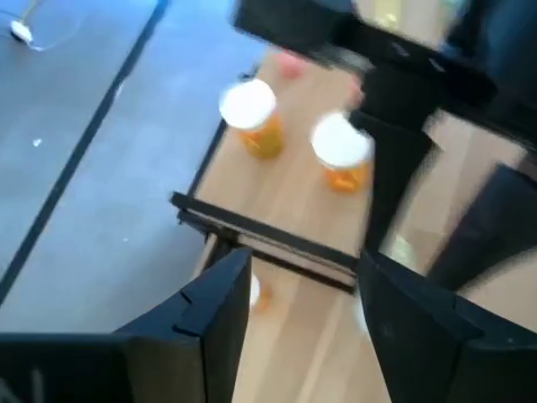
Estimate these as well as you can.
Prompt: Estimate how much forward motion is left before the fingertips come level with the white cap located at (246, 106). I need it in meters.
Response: Still 0.227 meters.

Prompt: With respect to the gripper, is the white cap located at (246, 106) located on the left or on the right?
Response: Left, I think.

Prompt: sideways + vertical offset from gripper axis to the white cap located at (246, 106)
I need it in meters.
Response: Move the gripper 0.034 meters to the left and 0.028 meters up.

